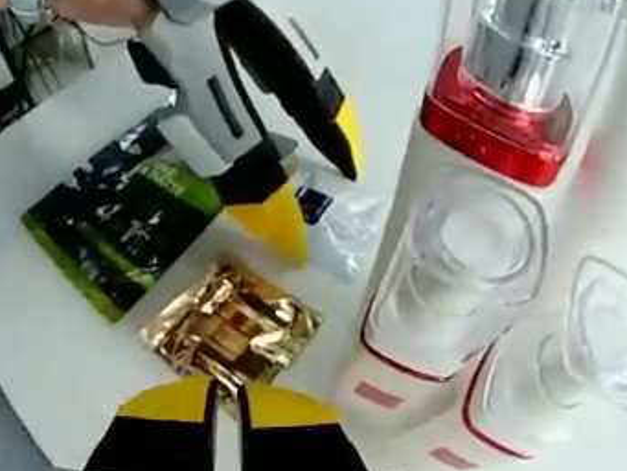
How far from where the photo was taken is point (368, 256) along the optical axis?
0.671 ft

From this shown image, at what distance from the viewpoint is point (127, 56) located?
1.092 feet

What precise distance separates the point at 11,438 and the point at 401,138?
297 millimetres

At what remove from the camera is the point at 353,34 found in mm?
363

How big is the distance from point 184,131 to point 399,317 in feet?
0.346

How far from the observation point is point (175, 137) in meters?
0.141

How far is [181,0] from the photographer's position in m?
0.105

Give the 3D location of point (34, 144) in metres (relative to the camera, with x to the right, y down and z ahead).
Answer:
(-0.226, -0.073, 0.251)

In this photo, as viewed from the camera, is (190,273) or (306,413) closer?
(306,413)

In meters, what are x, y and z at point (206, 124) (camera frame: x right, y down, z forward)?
(-0.040, -0.042, 0.139)

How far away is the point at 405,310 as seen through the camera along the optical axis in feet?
0.261

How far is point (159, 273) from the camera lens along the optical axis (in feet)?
0.626

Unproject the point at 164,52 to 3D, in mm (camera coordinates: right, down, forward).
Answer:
(-51, -66, 121)

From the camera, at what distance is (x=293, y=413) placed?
0.090m

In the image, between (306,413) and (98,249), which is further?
(98,249)

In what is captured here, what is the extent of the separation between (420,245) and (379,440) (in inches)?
4.43

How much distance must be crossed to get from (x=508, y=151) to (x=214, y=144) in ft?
0.350

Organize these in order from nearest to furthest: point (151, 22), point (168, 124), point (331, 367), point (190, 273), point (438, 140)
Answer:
1. point (438, 140)
2. point (151, 22)
3. point (168, 124)
4. point (331, 367)
5. point (190, 273)

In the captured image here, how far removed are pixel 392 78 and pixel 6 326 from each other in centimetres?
33.9

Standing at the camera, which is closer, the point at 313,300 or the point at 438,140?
the point at 438,140

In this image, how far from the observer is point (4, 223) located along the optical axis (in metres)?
0.203

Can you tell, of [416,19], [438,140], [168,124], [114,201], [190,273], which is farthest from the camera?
[416,19]

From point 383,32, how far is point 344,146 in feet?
0.763
